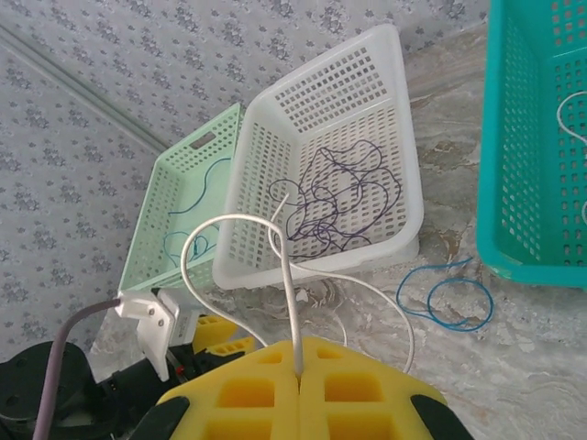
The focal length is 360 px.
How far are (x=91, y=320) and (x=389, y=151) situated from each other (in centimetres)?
74.6

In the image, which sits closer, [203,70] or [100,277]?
[203,70]

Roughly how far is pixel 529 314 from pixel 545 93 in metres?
0.253

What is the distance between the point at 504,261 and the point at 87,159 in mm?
896

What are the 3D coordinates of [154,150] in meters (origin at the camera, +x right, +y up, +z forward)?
(-0.389, 0.193, 0.990)

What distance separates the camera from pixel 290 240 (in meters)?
0.528

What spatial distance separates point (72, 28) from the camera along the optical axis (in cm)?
71.0

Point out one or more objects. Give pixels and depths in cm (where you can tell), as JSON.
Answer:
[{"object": "blue cable", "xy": [432, 292]}, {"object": "white cable", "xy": [285, 267]}, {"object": "white basket", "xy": [274, 156], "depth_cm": 58.9}]

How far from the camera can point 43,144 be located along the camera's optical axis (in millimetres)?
779

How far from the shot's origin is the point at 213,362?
0.333 metres

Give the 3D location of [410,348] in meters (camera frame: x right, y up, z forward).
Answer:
(0.117, -0.130, 0.361)

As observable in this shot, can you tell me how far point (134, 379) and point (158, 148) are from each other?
796 mm

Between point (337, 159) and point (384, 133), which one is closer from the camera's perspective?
point (384, 133)

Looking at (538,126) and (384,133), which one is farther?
(384,133)

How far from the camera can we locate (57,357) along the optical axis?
24.9cm

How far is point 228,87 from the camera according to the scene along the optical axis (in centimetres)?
76.7

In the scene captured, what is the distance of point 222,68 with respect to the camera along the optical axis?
72.5 centimetres

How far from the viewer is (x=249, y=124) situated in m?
0.576
